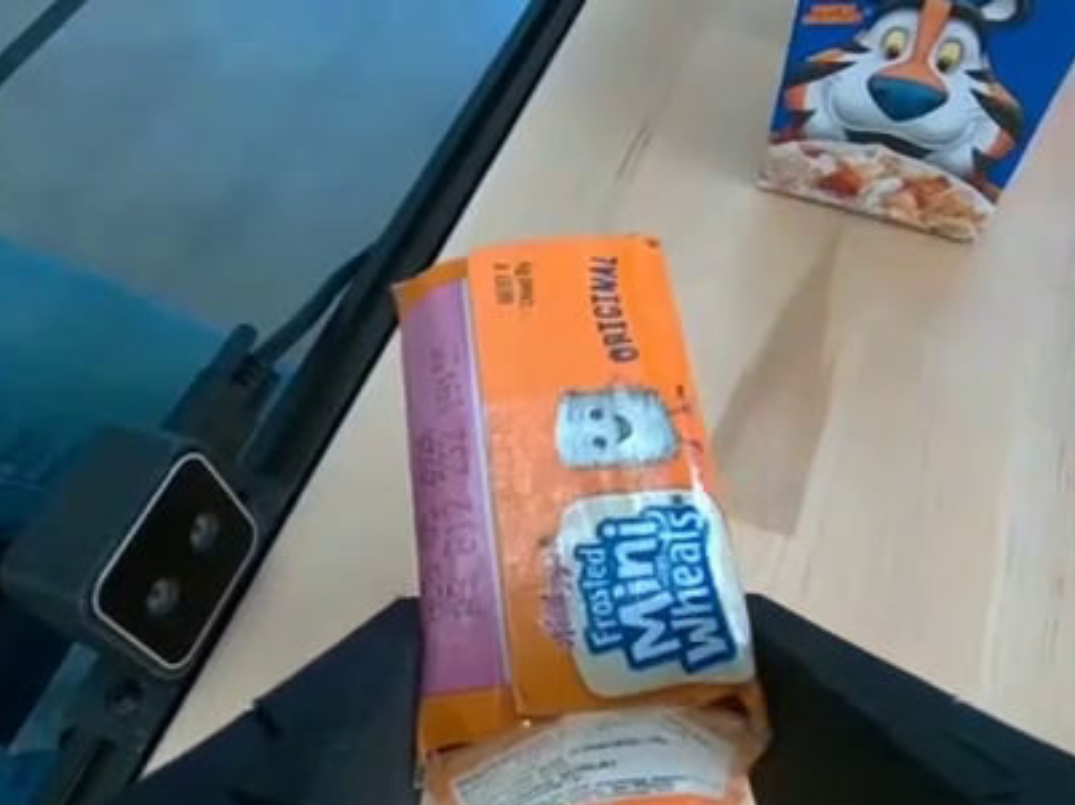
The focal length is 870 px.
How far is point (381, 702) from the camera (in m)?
0.079
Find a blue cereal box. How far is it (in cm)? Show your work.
Location: (921, 84)
Edge pixels: (786, 68), (1038, 121)
Apparent span = √((1038 − 786)² + (121 − 68)²) = 258 px
Real span ≈ 7.1 cm
Distance = focal length × real span ÷ apparent span = 870 × 7.1 ÷ 258 = 23.9 cm
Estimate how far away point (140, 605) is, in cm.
19.4
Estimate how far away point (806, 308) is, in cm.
27.2
